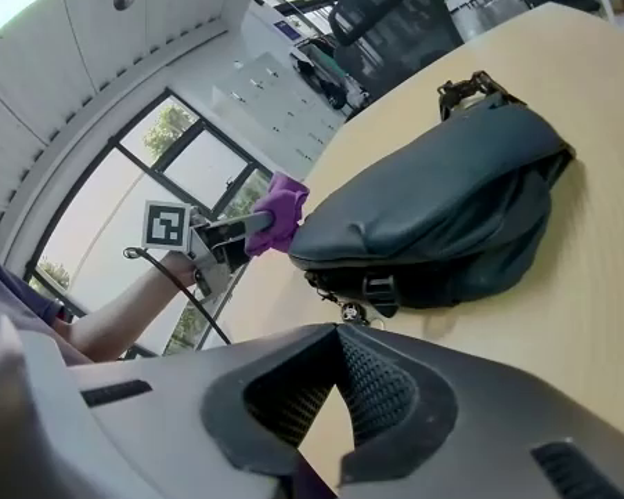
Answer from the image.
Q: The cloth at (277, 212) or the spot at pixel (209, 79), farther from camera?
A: spot at pixel (209, 79)
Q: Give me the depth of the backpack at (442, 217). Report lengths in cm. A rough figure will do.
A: 10
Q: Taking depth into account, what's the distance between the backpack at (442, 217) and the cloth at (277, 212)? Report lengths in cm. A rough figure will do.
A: 27
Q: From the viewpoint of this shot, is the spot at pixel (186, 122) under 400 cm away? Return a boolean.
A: True
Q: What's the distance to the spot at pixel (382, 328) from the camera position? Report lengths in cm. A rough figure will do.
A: 19
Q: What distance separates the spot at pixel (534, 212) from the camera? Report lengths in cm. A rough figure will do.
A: 9
